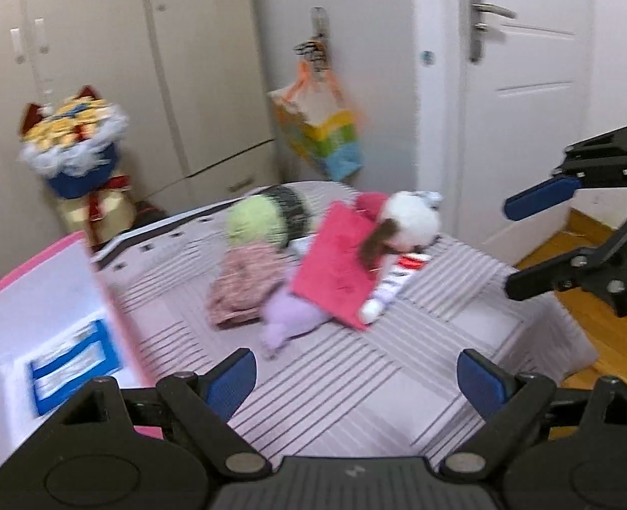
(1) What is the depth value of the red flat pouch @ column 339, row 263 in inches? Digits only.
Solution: 16.1
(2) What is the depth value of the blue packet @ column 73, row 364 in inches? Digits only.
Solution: 13.0
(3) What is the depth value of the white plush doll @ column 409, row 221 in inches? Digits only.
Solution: 16.8
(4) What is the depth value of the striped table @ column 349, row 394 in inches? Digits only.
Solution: 12.2
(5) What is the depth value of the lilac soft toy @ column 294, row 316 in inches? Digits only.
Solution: 14.1
